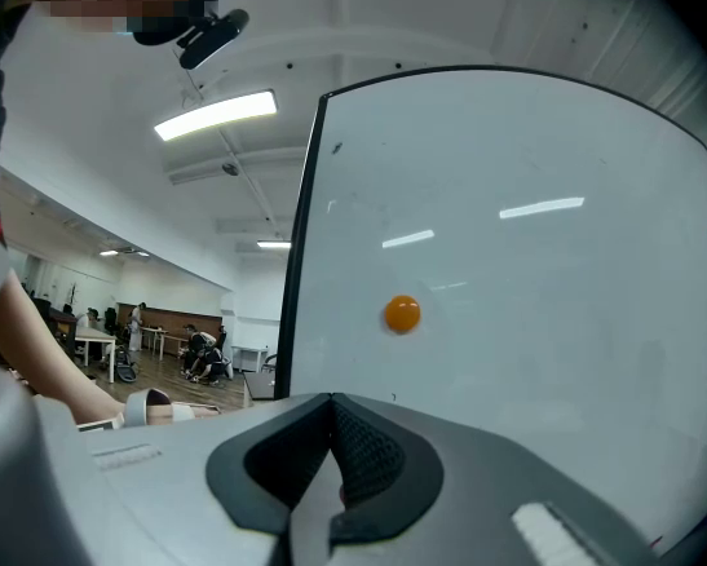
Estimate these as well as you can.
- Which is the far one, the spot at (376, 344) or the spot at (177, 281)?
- the spot at (177, 281)
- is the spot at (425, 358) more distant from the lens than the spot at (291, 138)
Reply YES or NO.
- NO
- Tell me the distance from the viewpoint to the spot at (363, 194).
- approximately 229 mm
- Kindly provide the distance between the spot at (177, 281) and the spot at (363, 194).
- approximately 6503 mm
